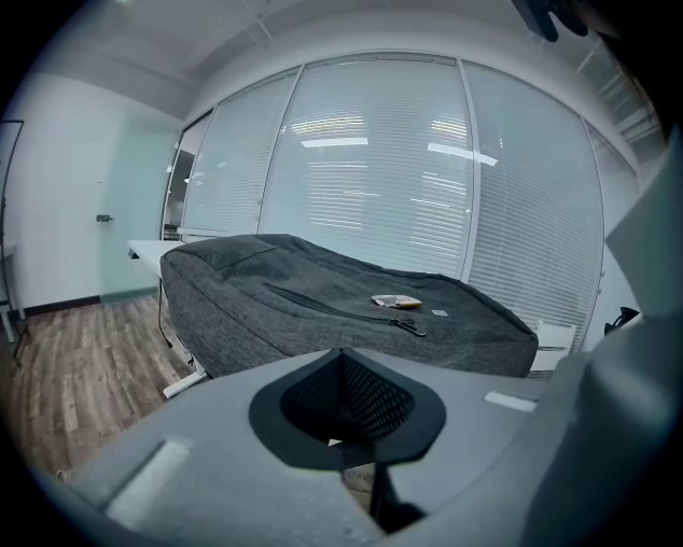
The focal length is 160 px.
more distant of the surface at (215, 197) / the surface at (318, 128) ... the surface at (215, 197)
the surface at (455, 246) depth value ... 63.1 centimeters
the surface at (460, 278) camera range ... 62.2 centimeters
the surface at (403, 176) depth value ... 66.1 centimeters
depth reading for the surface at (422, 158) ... 62.3 centimeters
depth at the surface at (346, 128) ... 70.3 centimeters
